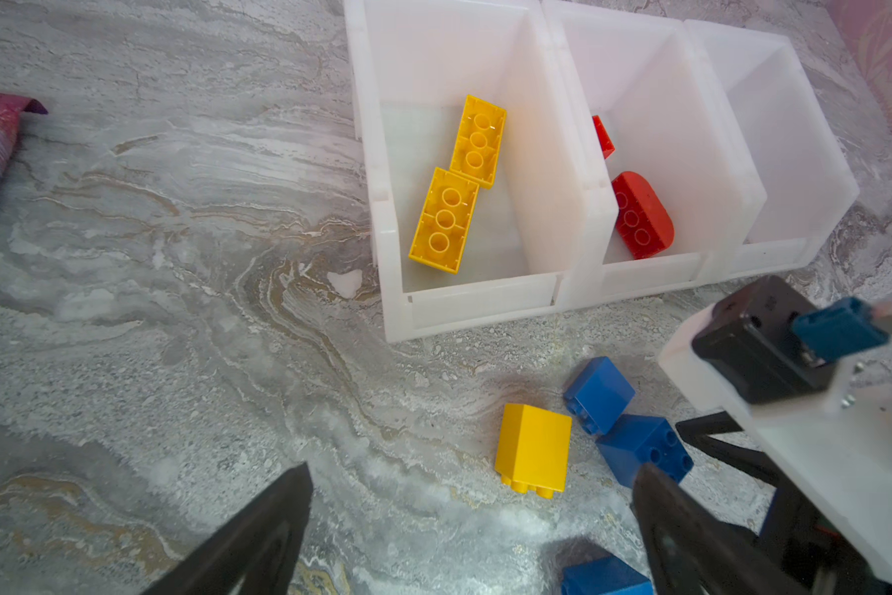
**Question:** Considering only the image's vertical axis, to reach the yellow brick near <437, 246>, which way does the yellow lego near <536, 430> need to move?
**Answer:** Up.

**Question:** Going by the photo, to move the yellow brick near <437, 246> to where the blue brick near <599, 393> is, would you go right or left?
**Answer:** Right.

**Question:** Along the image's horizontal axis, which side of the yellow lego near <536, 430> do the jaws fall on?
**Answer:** Left.

